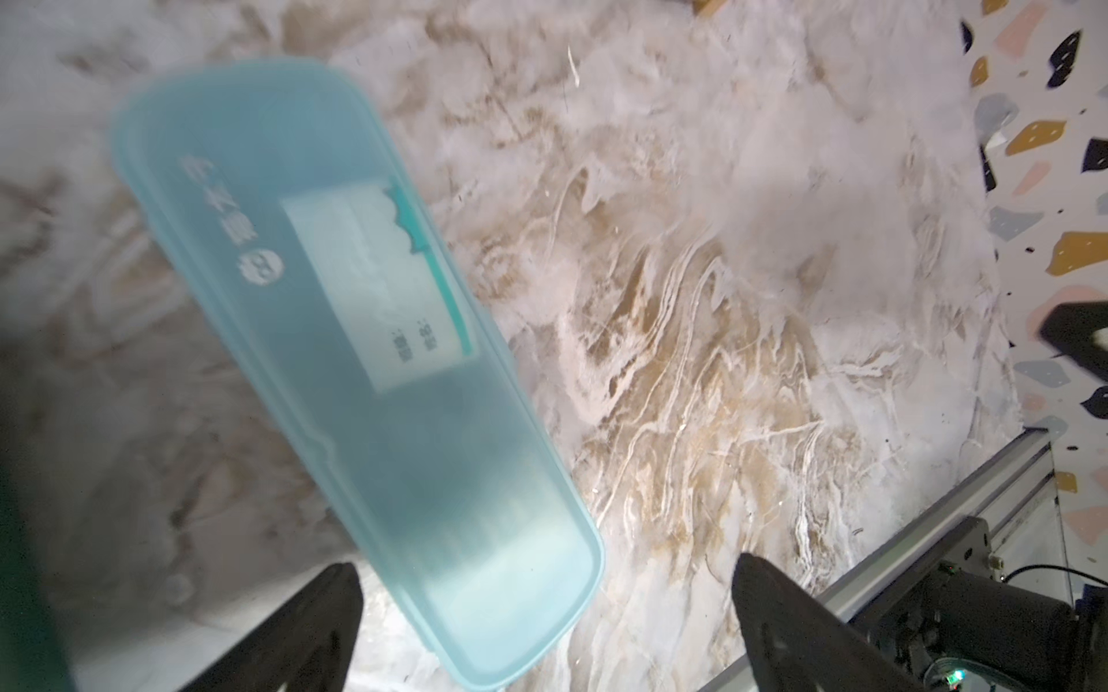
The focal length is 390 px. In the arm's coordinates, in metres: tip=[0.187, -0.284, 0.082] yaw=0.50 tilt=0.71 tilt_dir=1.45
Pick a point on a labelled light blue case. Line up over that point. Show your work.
Labelled light blue case: pixel (259, 166)
Where the gripper would land: (482, 519)
Error right in the image ≈ -0.071 m
Error up in the image ≈ 0.107 m
Image right, in the arm's axes = (cos(yaw), sin(yaw)) = (cos(0.50), sin(0.50)) = (0.878, 0.479)
Image up, in the arm's axes = (-sin(yaw), cos(yaw)) = (-0.479, 0.878)
Move = error right * image right + error up * image up = -0.071 * (0.878, 0.479) + 0.107 * (-0.479, 0.878) = (-0.114, 0.060) m
Target = tip + move = (0.187, -0.284) + (-0.114, 0.060) = (0.073, -0.224) m
Length of the move = sqrt((-0.114)^2 + 0.060^2) = 0.129 m
Lined up before the move (within 0.02 m)? 0.129 >= 0.02, so no
